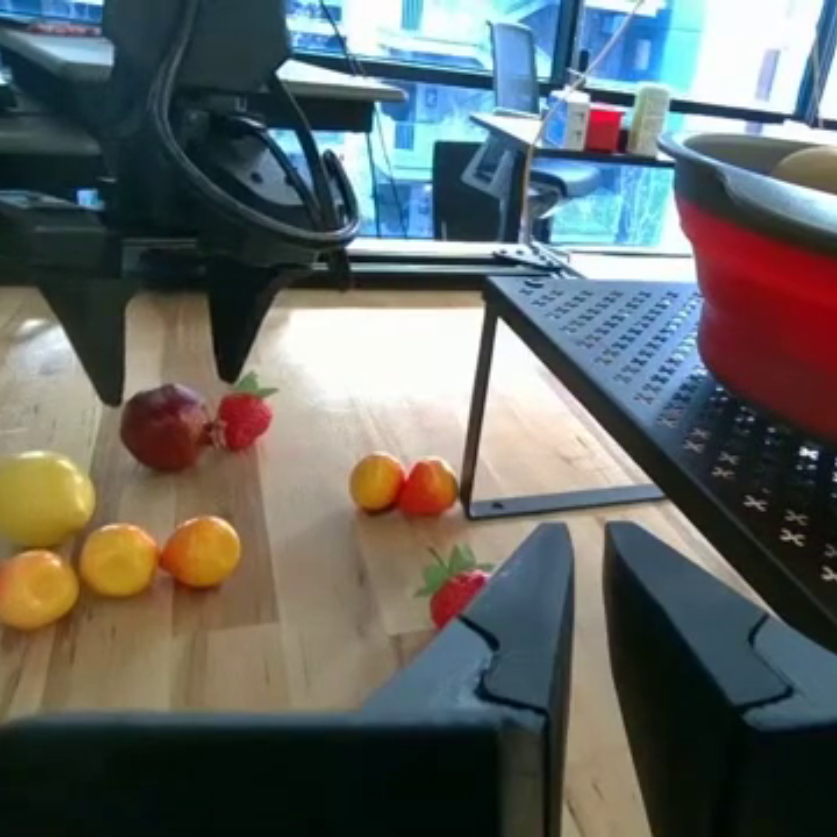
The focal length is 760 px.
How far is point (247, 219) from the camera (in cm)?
32.7
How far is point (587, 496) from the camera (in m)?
0.46
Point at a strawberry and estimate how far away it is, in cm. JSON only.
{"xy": [245, 415], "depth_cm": 43.6}
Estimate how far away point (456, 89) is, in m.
3.31
